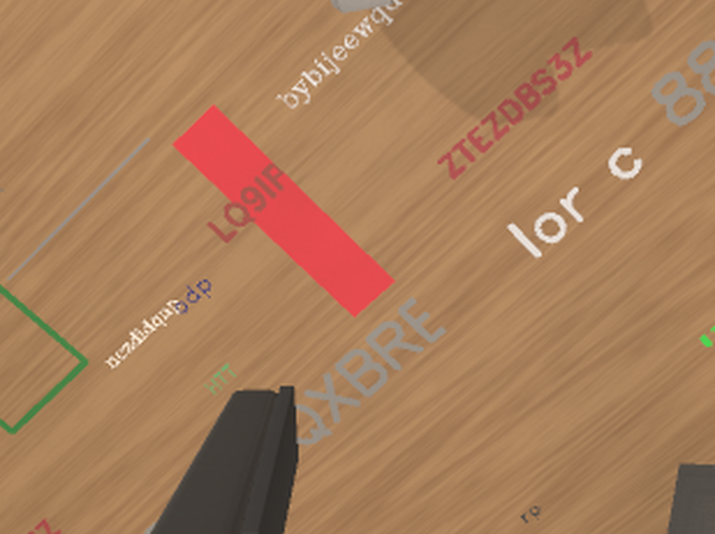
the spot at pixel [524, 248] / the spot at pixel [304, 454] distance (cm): 9.7
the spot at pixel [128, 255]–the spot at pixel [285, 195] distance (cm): 5.1
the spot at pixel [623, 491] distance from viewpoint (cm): 32.8
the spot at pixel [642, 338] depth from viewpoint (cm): 30.9
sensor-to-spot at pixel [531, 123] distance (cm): 28.6
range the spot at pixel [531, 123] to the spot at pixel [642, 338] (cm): 7.6
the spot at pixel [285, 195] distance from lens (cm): 29.7
